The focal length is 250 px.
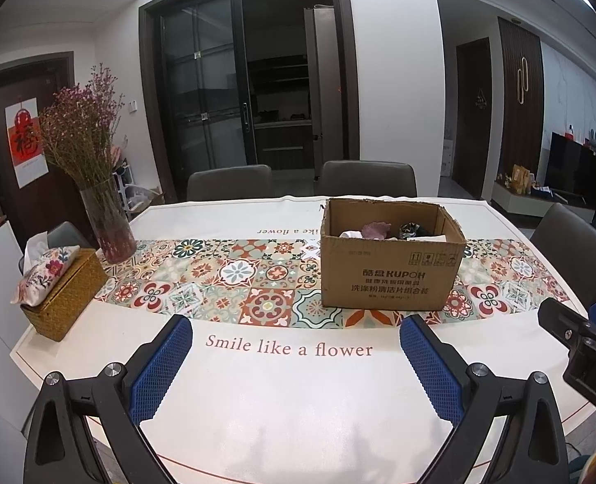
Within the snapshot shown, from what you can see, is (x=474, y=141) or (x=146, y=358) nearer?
(x=146, y=358)

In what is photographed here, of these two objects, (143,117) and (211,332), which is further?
(143,117)

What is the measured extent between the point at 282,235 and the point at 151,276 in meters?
0.368

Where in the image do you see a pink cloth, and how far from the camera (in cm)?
(375, 228), 49.2 cm

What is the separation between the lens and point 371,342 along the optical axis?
1.230ft

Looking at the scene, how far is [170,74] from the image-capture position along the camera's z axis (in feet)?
4.816

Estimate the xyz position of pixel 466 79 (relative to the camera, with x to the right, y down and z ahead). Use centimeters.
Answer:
(234.9, -228.0, 238.5)

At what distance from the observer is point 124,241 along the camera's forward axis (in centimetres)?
63.6

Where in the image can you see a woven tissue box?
[63, 289]

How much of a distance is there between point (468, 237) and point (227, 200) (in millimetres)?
868

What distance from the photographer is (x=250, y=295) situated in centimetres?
49.4

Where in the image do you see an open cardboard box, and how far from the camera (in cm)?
[391, 277], 38.3 cm

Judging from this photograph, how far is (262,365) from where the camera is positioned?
1.158 ft

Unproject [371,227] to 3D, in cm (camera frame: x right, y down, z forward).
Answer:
(14.8, -3.0, 49.4)

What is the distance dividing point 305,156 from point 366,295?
3.374 m

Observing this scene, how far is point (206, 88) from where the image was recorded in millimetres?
1528

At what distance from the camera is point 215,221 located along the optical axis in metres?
0.806

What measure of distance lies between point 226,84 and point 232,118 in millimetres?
271

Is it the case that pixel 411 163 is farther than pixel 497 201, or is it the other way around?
pixel 497 201

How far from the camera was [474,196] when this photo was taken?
2.694 metres
